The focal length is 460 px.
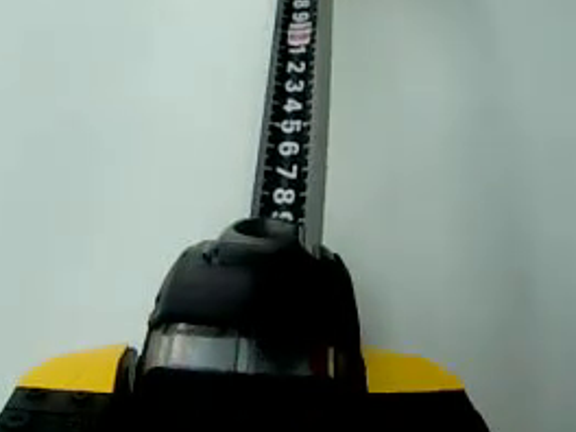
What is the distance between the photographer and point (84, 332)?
165 millimetres

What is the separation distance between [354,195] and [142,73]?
11.8cm

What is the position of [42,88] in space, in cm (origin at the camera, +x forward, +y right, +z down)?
(21.0, -12.7, -6.3)

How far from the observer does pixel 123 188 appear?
7.43 inches

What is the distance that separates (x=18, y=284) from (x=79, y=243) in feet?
0.110

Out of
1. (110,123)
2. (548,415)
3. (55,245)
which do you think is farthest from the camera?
(110,123)

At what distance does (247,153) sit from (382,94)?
0.069 meters

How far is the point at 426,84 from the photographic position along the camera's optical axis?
0.210 meters

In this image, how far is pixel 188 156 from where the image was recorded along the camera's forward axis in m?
0.195

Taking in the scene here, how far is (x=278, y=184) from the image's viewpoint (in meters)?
0.183

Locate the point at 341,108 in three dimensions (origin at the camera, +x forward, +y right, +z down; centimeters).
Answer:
(20.5, 2.4, -4.8)

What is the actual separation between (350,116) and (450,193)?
56 mm

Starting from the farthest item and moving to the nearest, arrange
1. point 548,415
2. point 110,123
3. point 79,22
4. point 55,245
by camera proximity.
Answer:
point 79,22 → point 110,123 → point 55,245 → point 548,415

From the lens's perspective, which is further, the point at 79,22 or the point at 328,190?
the point at 79,22

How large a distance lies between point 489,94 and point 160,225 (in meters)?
0.166

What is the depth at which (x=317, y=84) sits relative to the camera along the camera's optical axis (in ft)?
0.666

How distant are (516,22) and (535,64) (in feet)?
0.103

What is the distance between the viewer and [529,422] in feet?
0.500

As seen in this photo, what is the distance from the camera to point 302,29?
0.700ft

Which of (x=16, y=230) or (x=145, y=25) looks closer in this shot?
(x=16, y=230)

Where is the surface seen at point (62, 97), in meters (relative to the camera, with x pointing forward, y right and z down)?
(0.207, -0.113, -0.057)

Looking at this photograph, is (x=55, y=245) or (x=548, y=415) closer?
(x=548, y=415)

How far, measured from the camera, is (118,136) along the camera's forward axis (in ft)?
0.650
